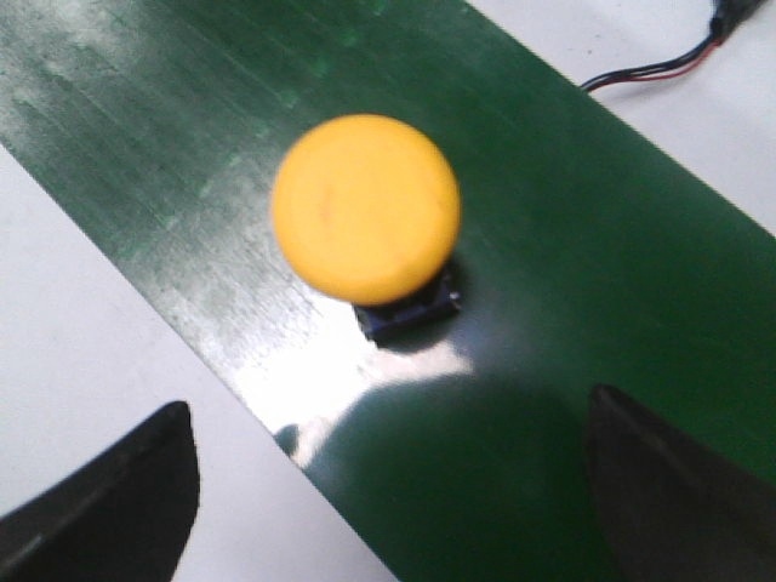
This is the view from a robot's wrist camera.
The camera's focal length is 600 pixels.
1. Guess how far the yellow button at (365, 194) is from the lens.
~9.0 centimetres
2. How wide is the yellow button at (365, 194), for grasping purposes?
~3.0 centimetres
